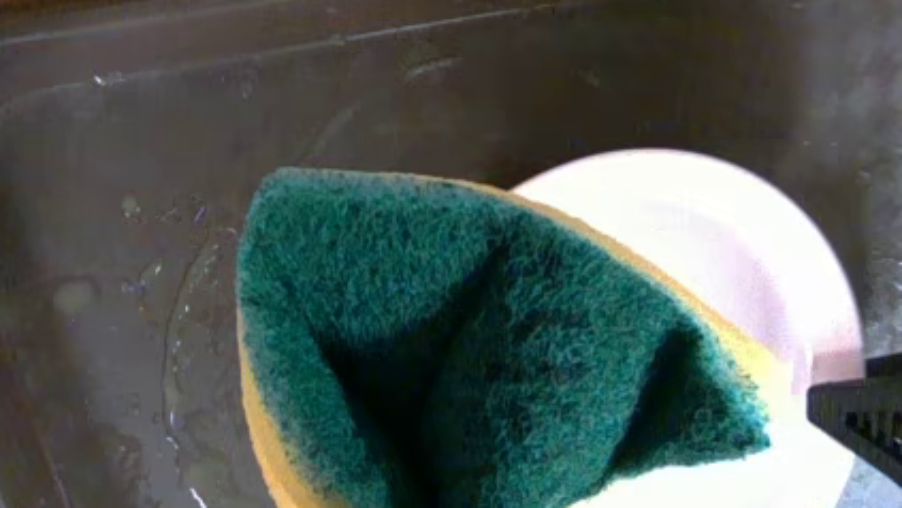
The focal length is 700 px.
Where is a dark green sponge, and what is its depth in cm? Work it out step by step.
Pixel: (489, 374)
Edge pixels: (303, 465), (603, 249)
Size in the image = √((603 - 303)² + (465 - 249)²) = 370 px
True size ≈ 4.4 cm
Distance from the camera = focal length · true size / size in the image = 700 · 4.4 / 370 = 8.3 cm
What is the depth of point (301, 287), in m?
0.084
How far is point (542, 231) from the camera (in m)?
0.084
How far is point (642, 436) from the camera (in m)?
0.087
